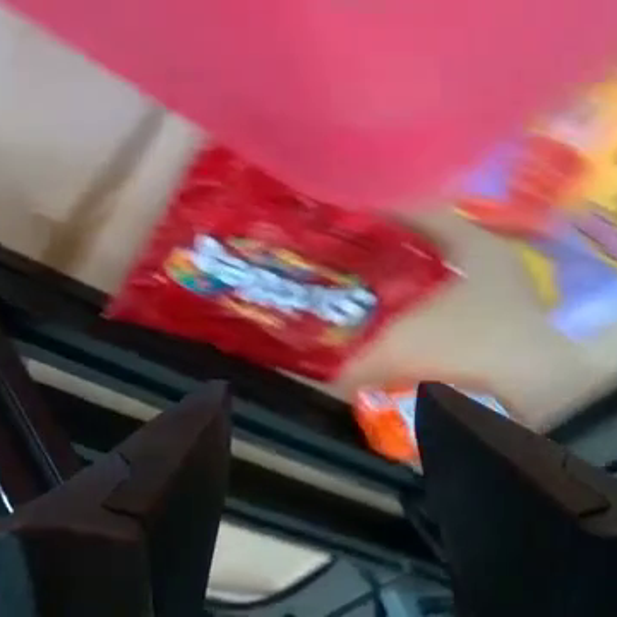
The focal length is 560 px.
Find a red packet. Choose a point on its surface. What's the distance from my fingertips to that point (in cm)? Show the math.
Where the fingertips would meet: at (331, 410), depth ≈ 11.0 cm
Red packet: at (268, 283), depth ≈ 17.1 cm
Ahead = object depth - fingertip depth = 17.1 - 11.0 = 6.1 cm
Right of the fingertips ≈ -1.4 cm
Down from the fingertips ≈ -2.8 cm
Total distance = √(ahead² + right² + down²) = √(6.1² + (-1.4)² + (-2.8)²) = 6.9 cm
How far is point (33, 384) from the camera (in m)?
0.148
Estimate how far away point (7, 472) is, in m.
0.128
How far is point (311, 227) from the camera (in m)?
0.158
